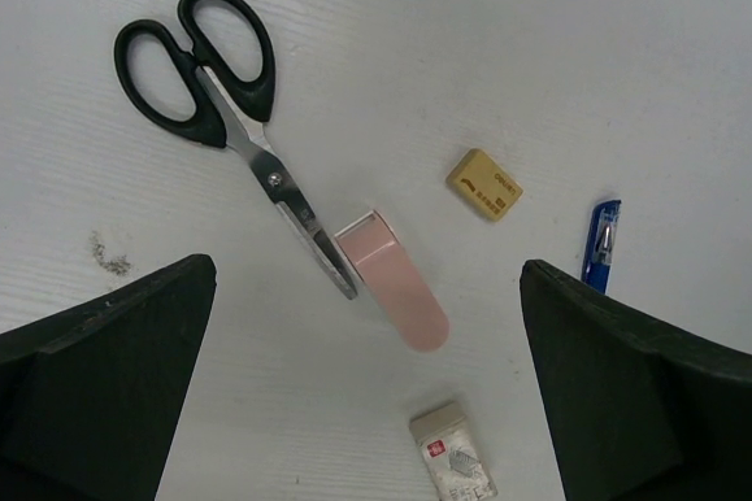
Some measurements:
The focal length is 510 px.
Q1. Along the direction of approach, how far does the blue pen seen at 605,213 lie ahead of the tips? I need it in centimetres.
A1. About 9.1 cm, forward only.

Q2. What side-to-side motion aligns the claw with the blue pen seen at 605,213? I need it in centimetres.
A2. From here, 12.6 cm right.

